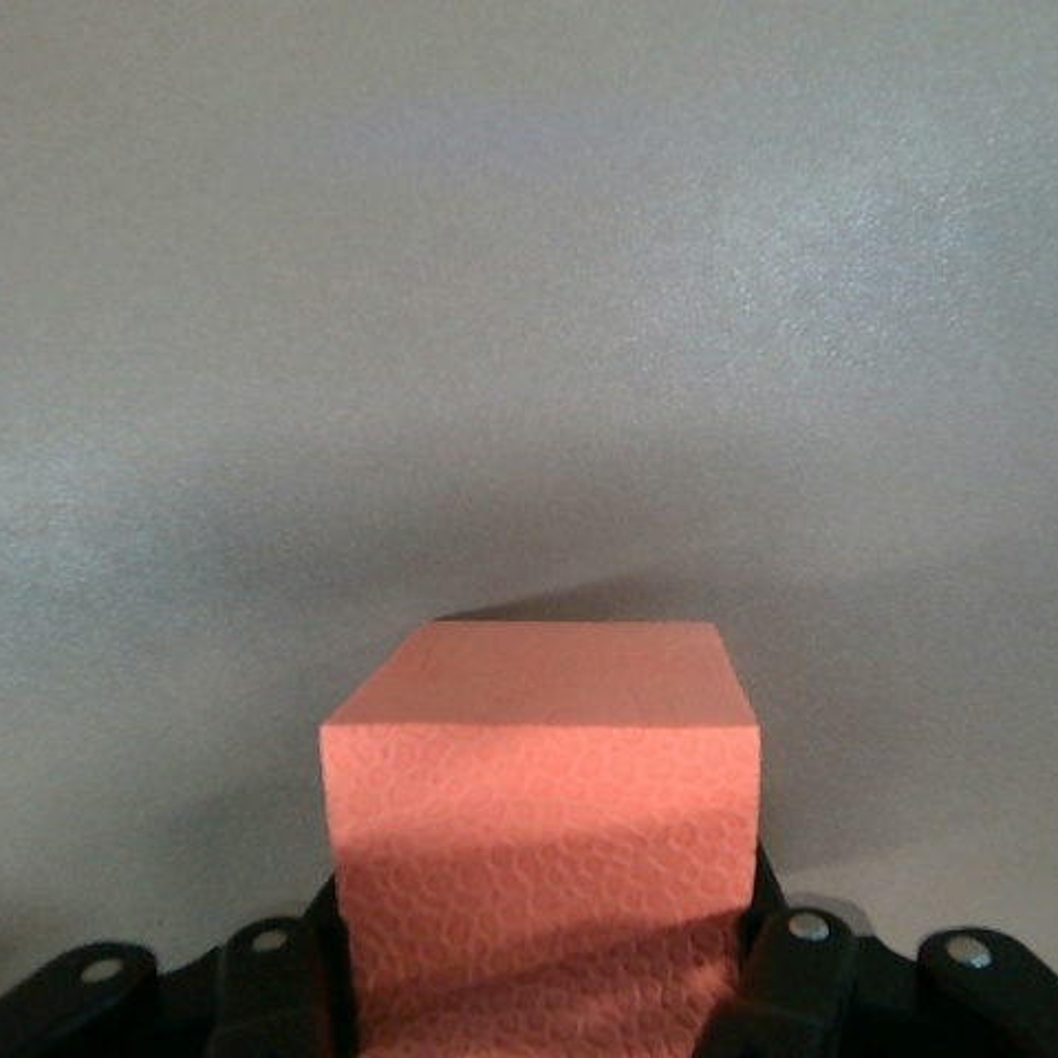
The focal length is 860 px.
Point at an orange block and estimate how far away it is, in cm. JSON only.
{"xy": [541, 787], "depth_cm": 11.1}
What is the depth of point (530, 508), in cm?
16.8
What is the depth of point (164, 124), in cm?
15.7
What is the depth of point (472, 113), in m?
0.157
